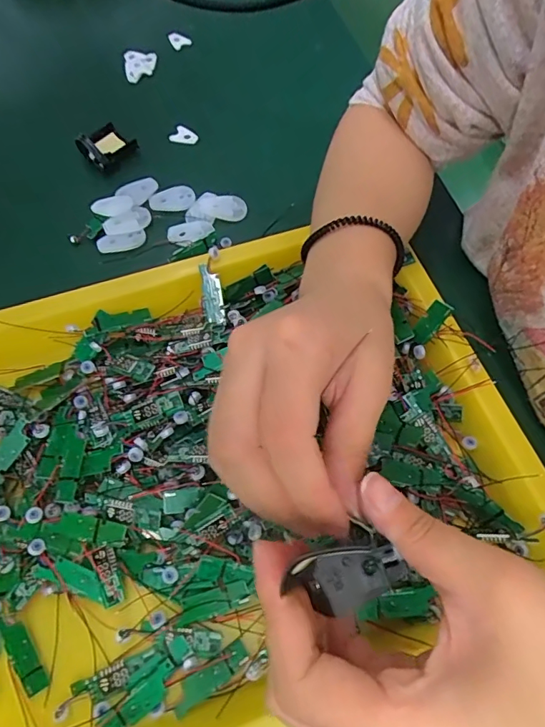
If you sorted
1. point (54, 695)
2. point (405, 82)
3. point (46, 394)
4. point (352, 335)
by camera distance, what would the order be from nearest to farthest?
point (352, 335)
point (54, 695)
point (405, 82)
point (46, 394)

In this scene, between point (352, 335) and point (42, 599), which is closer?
point (352, 335)

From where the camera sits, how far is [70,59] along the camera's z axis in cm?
62.1

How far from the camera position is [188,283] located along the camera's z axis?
1.006 feet

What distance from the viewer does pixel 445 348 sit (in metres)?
0.278

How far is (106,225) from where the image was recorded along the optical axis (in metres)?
0.354

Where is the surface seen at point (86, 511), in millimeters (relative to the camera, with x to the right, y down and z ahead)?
(-100, 80, 250)

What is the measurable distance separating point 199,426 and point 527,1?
25.1 cm

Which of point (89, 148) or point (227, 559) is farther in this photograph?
point (89, 148)

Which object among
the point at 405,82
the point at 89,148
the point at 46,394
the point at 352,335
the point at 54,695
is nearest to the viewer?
the point at 352,335

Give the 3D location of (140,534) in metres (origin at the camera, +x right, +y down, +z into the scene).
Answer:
(-0.070, 0.092, 0.249)

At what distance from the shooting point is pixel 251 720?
0.202 metres

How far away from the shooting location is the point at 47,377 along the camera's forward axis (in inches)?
11.75

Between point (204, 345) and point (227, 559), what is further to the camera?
point (204, 345)

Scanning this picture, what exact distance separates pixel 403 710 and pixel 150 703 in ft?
0.512

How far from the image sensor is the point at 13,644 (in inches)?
9.27

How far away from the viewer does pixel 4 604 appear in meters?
0.242

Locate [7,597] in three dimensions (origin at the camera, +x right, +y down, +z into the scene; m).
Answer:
(-0.138, 0.121, 0.242)

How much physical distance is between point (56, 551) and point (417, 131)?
1.032 ft

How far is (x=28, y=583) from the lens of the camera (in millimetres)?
244

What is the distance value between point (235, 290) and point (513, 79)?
7.46 inches

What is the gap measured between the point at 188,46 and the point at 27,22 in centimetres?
24.4

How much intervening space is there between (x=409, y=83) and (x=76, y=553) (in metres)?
0.313
